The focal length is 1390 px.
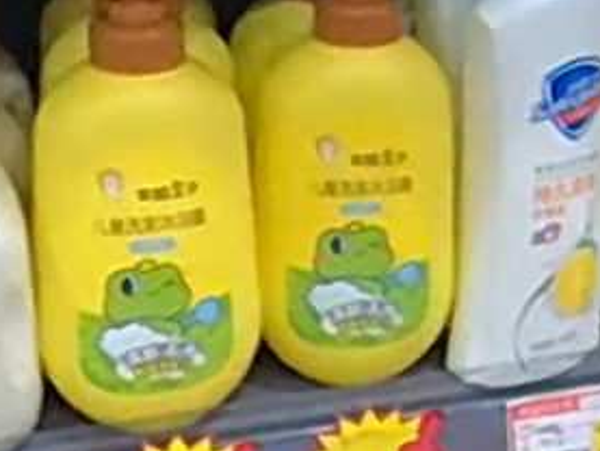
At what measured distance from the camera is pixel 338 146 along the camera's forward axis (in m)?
0.563

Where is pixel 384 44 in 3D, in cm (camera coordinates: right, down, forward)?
(3.4, -7.3, 55.7)

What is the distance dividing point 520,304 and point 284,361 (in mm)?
106

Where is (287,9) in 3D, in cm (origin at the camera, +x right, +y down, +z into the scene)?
(-0.6, -9.5, 61.5)

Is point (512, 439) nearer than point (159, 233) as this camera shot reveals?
No

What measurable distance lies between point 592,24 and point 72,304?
0.240m

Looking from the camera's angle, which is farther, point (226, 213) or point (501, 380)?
point (501, 380)

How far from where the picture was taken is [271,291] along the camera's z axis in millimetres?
597

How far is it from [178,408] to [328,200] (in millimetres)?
106

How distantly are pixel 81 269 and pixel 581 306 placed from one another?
0.755ft

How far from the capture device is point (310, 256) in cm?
58.5

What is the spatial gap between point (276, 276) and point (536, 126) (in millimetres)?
127

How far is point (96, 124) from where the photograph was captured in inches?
20.78

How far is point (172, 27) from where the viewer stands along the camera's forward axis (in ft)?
1.757

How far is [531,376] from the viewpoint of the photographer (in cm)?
62.1

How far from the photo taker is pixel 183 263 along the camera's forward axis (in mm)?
548

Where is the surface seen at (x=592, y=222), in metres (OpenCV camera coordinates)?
(0.130, -0.001, 0.608)

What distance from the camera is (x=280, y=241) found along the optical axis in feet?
1.933

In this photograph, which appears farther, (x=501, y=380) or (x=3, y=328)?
(x=501, y=380)

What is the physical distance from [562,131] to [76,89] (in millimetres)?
198

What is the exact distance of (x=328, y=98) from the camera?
22.08 inches
